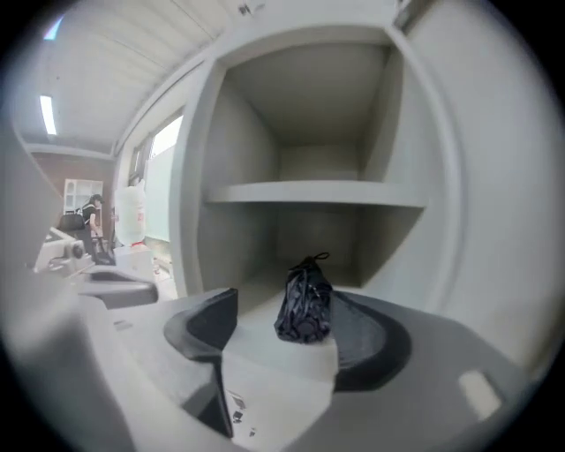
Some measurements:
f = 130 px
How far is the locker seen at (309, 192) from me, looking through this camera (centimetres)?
Approx. 14.5 cm
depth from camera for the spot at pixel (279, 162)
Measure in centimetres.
Approx. 46.0 cm
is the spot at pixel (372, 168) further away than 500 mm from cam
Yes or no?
No
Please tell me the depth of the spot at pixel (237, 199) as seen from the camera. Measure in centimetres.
Approx. 16.7 cm
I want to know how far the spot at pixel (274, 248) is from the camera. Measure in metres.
Approx. 0.496 m
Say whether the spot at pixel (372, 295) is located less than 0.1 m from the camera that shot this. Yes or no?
No
